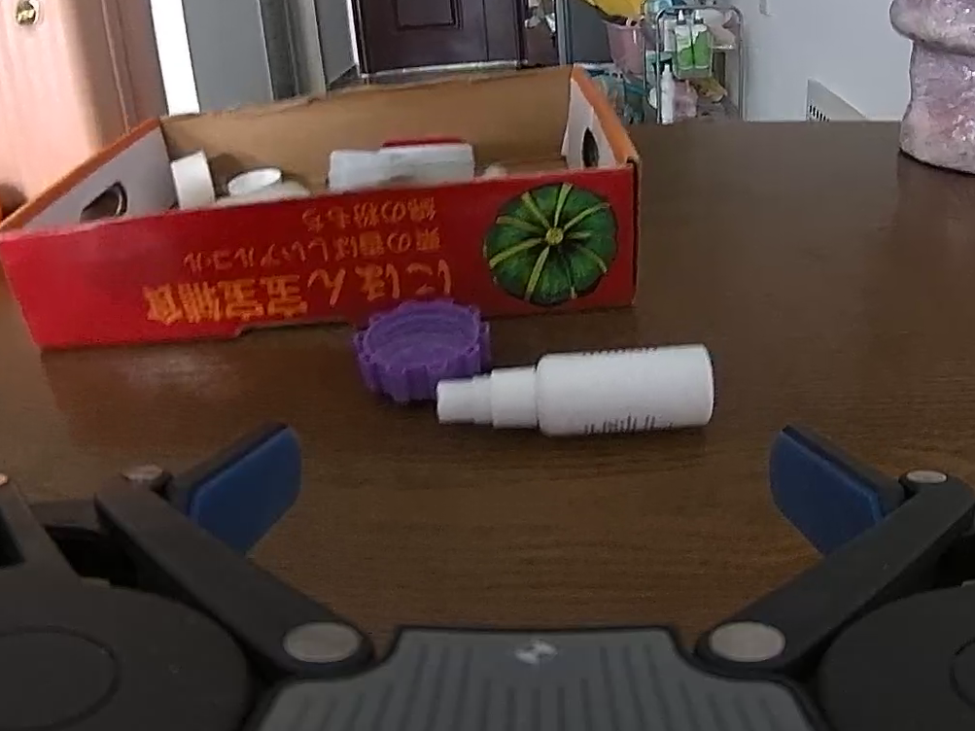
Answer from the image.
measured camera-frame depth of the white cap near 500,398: 250mm.
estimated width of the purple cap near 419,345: 53mm.
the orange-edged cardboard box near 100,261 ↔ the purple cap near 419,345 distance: 169mm.
